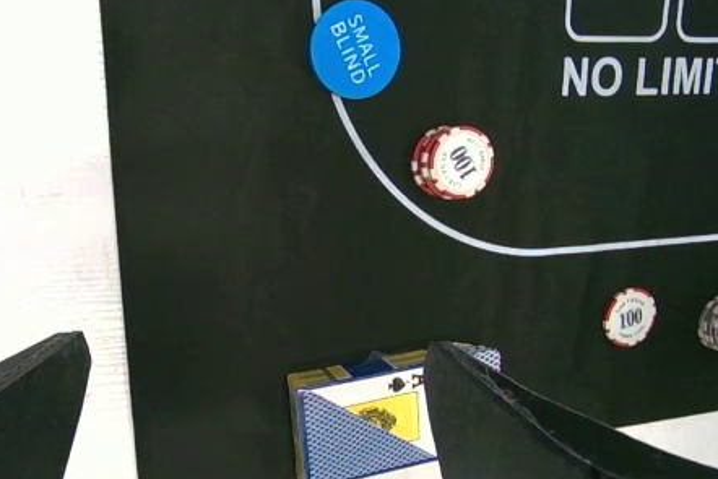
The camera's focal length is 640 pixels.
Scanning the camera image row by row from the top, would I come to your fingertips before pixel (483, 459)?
yes
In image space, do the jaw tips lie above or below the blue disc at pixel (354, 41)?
below
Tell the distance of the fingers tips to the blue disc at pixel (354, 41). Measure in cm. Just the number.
23.7
